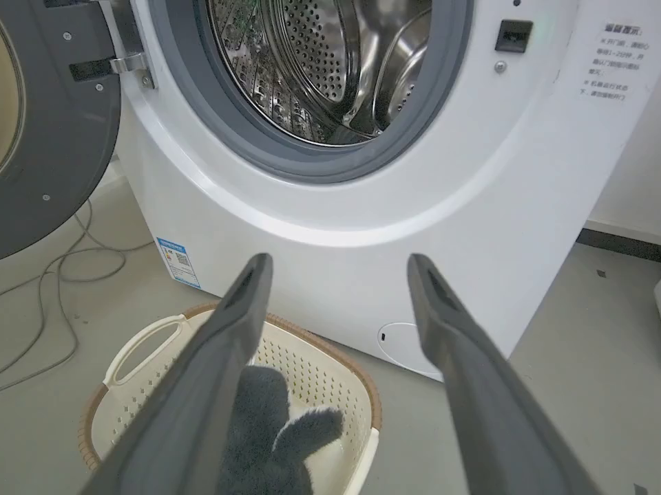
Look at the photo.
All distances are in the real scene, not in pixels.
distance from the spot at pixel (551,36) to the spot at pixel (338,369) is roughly 38 cm
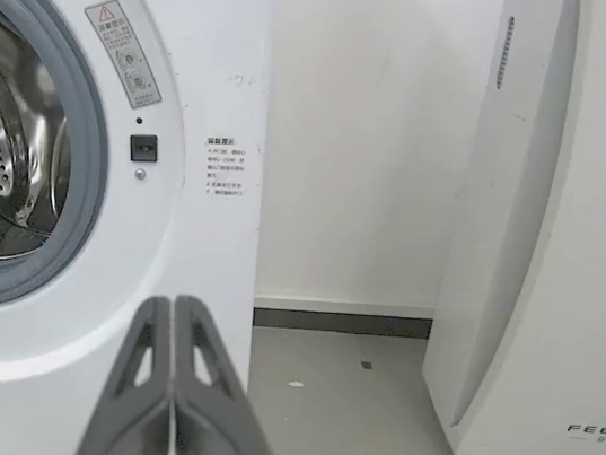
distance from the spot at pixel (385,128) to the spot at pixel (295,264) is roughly 27 cm
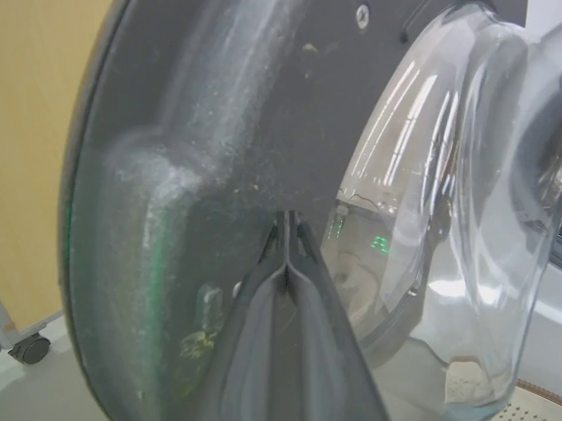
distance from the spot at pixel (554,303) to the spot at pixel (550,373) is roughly 14 cm
